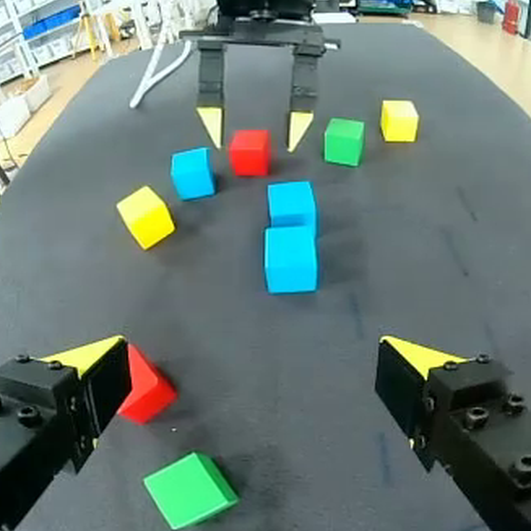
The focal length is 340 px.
<question>If the aim is to nudge the green cube at column 343, row 140 so it ends up further from the blue cube at column 192, row 168, should the gripper contact the green cube at column 343, row 140 on its left or right side from the camera's perspective?
A. left
B. right</question>
<answer>A. left</answer>
<question>Would pushing the blue cube at column 192, row 168 toward the green cube at column 343, row 140 send it rightward in this image?
A. no
B. yes</question>
<answer>B. yes</answer>
